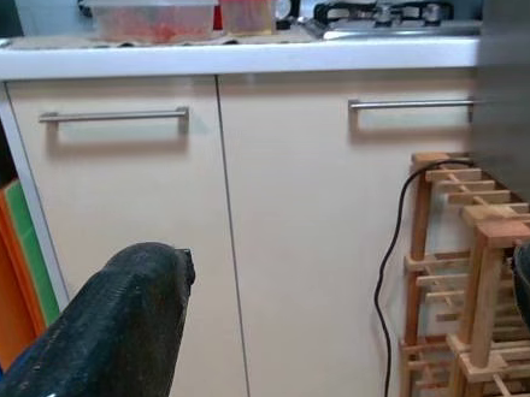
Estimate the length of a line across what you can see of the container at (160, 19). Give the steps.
Actual span ≈ 17.2 cm
Opposite edges: (95, 19), (212, 19)
Span in pixels = 212 − 95 = 117 px
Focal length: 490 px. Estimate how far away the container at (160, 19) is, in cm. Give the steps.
Depth = focal length × actual span / span in pixels = 490 × 17.2 / 117 = 72.0 cm
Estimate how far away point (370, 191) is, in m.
0.804
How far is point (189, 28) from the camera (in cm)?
74.5
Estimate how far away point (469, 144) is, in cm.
78.5
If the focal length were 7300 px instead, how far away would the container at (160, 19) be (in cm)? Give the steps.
Depth = focal length × actual span / span in pixels = 7300 × 17.2 / 117 = 1073.2 cm
